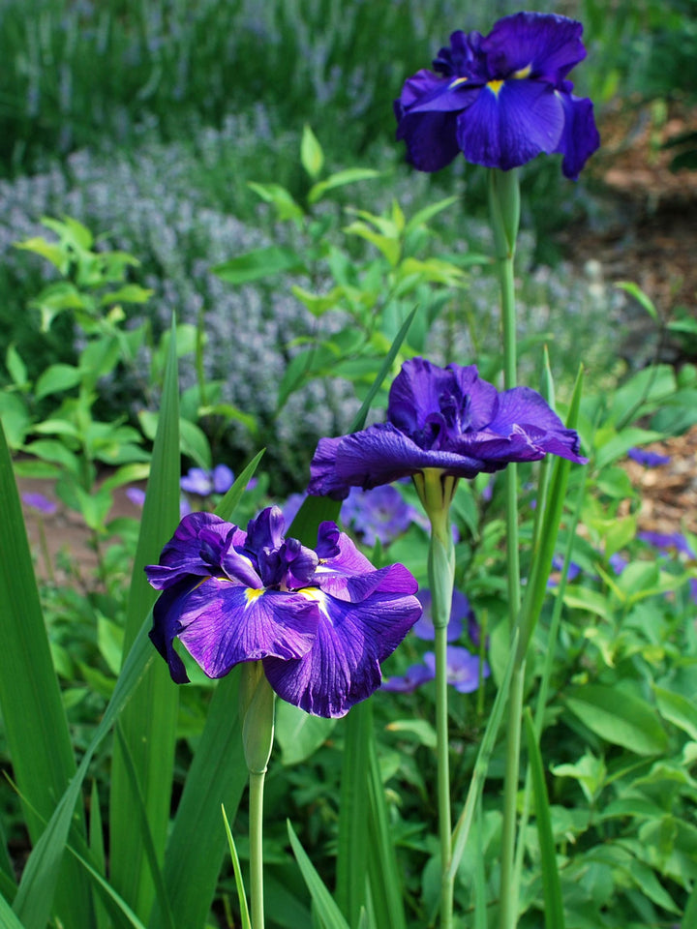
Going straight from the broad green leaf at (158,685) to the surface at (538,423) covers 29.5 cm.
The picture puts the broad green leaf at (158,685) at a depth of 87.4 cm.
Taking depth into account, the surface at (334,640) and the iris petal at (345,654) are 0.9 cm apart.
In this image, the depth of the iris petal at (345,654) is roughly 64.7 cm.
